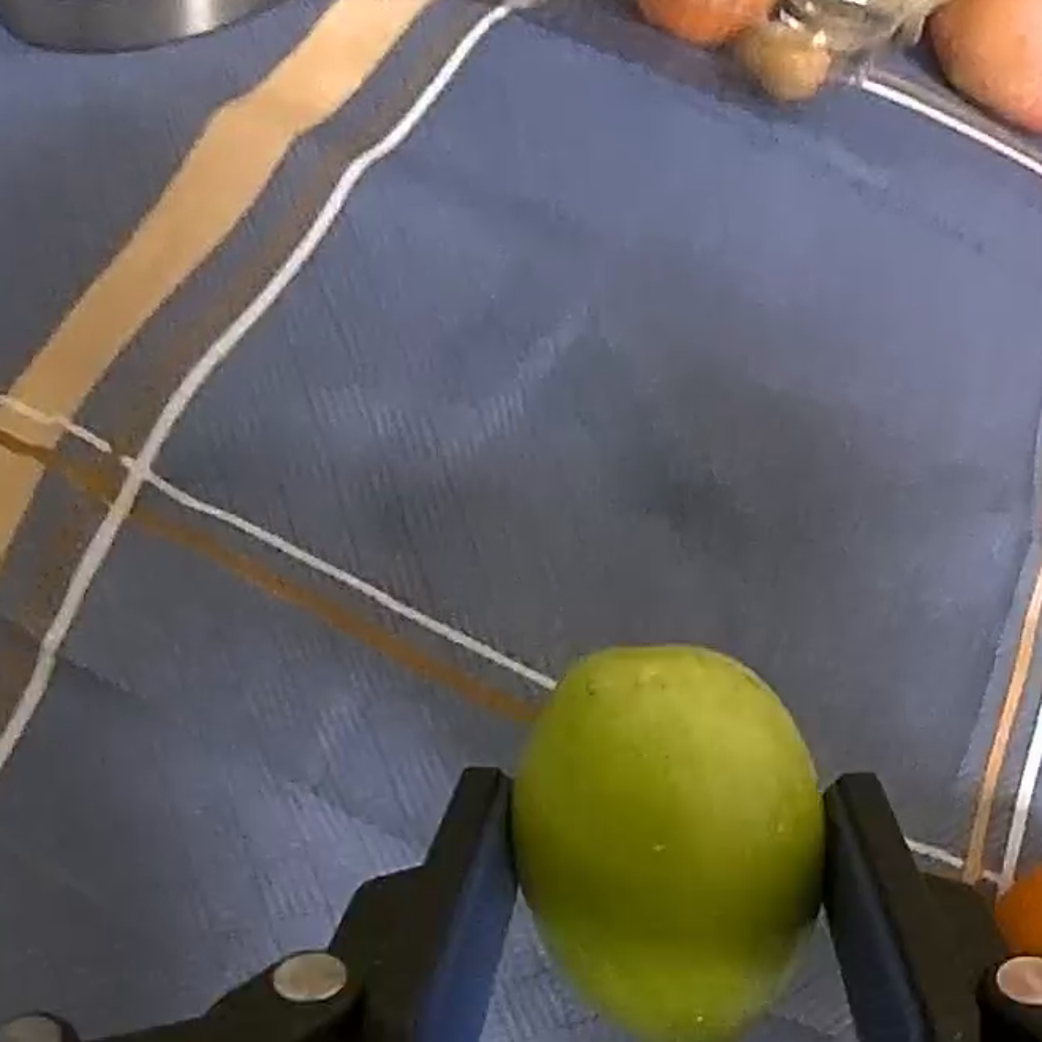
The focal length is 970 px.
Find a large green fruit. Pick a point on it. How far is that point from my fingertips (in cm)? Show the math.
Where the fingertips would meet: at (654, 789), depth ≈ 13.1 cm
Large green fruit: at (666, 841), depth ≈ 9.7 cm
Ahead = object depth − fingertip depth = 9.7 − 13.1 = -3.4 cm
Right of the fingertips ≈ 0.1 cm
Down from the fingertips ≈ -0.3 cm
Distance = √(ahead² + right² + down²) = √((-3.4)² + 0.1² + (-0.3)²) = 3.4 cm
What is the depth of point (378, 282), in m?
0.209
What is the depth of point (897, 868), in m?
0.094
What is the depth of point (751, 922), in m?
0.098
